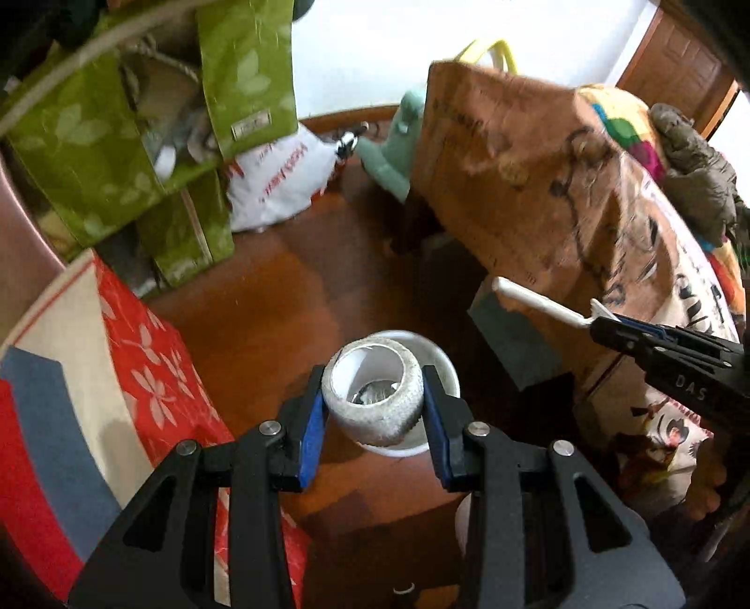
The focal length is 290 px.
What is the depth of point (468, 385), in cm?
60.3
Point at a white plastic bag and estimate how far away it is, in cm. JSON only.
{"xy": [274, 178], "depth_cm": 60.2}
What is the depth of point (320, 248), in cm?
68.9
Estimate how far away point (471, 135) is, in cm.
34.0
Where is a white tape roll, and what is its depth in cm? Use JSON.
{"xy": [371, 368], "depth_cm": 12.2}
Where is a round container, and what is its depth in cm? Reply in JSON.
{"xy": [428, 354], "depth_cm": 43.7}
